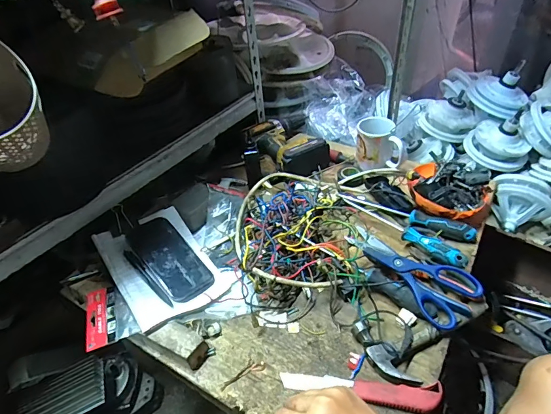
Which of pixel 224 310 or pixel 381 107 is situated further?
pixel 381 107

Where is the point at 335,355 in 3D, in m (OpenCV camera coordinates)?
(0.087, 0.215, 0.538)

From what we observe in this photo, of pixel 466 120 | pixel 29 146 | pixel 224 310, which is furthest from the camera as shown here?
pixel 466 120

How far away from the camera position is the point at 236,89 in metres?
0.951

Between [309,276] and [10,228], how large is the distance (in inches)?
19.83

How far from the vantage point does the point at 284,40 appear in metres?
1.030

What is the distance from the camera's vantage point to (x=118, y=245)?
0.637m

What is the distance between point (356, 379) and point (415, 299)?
147mm

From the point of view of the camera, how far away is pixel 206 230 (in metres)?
0.717

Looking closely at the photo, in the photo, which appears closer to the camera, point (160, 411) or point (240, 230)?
point (240, 230)

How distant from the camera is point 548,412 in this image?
35.0cm

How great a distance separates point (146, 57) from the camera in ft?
1.995

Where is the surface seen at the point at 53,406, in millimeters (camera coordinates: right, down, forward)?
(-405, 365, 679)

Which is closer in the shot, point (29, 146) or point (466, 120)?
point (29, 146)

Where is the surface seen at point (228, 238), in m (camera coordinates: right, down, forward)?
(-0.089, 0.059, 0.698)

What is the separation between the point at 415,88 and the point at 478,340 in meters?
0.994

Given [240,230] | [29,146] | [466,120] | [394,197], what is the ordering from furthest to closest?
[466,120], [394,197], [240,230], [29,146]

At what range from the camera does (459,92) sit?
0.968 meters

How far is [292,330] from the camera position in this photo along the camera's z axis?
57.3 cm

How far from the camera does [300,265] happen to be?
0.628 metres

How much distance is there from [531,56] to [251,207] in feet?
3.118

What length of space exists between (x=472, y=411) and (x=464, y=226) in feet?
1.118

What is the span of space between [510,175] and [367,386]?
2.107ft
